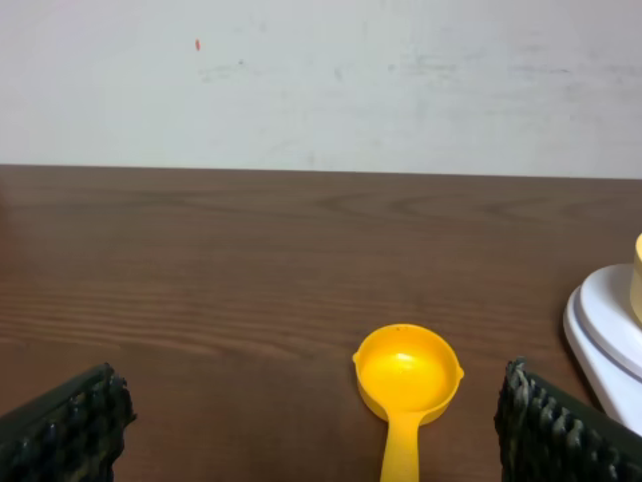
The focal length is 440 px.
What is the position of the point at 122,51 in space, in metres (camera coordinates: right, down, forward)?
(-0.255, -0.242, 0.550)

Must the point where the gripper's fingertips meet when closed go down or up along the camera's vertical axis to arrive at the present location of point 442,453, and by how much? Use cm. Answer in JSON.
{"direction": "down", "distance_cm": 9.2}

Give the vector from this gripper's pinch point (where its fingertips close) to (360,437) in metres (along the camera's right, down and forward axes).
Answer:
(0.026, 0.086, 0.171)

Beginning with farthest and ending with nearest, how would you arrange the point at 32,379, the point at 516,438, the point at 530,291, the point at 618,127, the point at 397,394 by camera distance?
the point at 618,127 > the point at 530,291 > the point at 32,379 > the point at 397,394 > the point at 516,438

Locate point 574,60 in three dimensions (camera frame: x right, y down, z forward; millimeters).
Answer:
(307, -218, 525)

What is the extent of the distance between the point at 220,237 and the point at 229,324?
0.14m

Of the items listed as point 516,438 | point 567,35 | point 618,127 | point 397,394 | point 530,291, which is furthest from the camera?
point 618,127

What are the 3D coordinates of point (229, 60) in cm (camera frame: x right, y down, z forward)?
(-11.6, -22.8, 54.9)

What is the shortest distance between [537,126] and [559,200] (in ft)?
0.34

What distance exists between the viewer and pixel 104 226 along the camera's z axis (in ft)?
1.60

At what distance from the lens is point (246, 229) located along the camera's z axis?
479 mm

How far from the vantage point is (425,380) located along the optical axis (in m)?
0.29

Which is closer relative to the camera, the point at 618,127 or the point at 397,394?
the point at 397,394

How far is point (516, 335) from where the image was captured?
340 mm

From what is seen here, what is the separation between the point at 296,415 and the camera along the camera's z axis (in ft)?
0.92

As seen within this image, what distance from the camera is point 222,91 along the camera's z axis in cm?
56.9

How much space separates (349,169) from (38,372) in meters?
0.44

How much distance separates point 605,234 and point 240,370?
40.8 cm

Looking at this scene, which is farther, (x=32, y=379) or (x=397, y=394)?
(x=32, y=379)

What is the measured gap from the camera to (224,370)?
311mm

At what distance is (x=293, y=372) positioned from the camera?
0.31 m

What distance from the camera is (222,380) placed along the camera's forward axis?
0.30m

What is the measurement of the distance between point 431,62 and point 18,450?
56.4 cm

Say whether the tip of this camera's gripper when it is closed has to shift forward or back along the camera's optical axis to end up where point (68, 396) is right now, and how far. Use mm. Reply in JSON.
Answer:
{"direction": "back", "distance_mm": 19}

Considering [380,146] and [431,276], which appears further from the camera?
[380,146]

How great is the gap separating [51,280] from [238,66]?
1.095 feet

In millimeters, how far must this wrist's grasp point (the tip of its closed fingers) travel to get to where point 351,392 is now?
212
